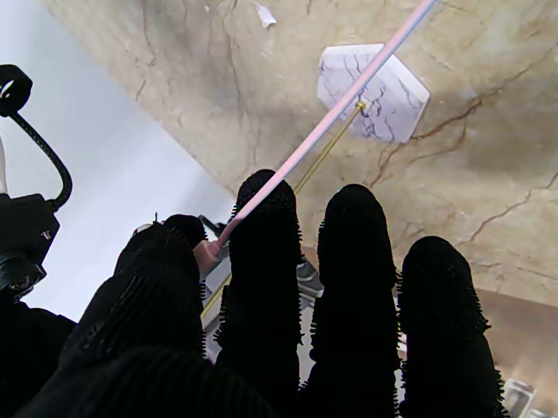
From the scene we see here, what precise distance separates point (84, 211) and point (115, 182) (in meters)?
0.150

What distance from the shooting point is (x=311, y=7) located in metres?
0.308

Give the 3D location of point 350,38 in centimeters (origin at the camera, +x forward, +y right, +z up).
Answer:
(31.0, 5.3, 12.8)

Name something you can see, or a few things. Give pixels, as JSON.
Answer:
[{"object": "cable", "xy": [353, 84]}]

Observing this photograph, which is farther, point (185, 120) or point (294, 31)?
point (185, 120)

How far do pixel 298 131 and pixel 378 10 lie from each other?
20.0cm

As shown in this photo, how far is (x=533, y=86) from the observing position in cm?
25.5

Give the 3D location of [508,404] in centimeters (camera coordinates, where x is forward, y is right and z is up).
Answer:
(42.7, 23.6, -20.1)

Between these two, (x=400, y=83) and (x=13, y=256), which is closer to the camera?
(x=13, y=256)

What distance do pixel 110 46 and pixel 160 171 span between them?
0.944m

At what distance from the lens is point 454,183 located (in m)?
0.373

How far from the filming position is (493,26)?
0.240m

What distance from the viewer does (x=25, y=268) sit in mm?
157

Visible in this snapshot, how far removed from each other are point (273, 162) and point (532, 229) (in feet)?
1.061

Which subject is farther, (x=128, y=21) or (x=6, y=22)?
(x=6, y=22)

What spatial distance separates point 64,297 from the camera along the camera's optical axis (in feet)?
4.540

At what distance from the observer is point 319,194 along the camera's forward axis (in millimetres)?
565

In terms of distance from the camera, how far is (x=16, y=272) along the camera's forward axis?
0.505ft
